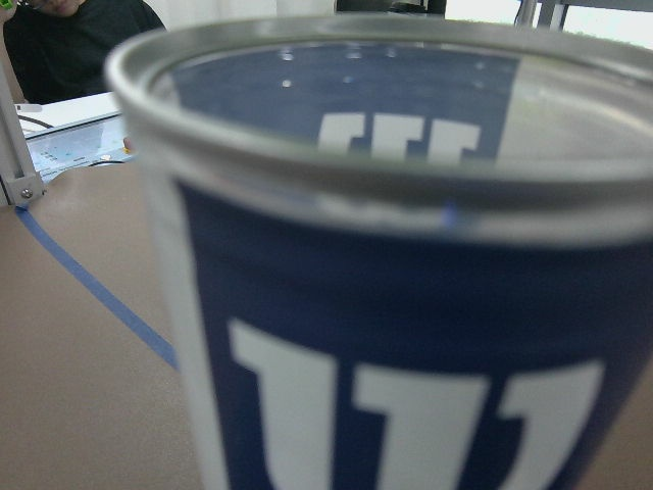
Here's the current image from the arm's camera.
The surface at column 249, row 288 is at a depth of five inches.
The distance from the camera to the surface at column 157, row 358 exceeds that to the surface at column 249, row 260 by seven inches.
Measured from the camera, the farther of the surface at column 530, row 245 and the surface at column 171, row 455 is the surface at column 171, row 455.
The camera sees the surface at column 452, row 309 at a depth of four inches.
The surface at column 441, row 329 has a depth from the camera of four inches.
